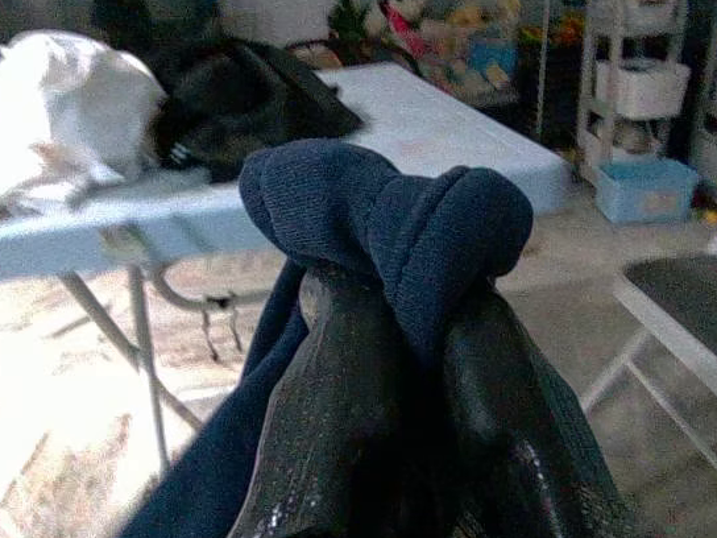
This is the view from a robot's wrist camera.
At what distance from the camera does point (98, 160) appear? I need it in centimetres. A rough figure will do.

48

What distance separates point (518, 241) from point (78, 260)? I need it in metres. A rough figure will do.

0.43

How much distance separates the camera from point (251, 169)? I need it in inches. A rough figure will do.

4

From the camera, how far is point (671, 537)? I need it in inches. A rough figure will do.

35

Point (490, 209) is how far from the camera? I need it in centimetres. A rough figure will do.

7

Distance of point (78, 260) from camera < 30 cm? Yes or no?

no

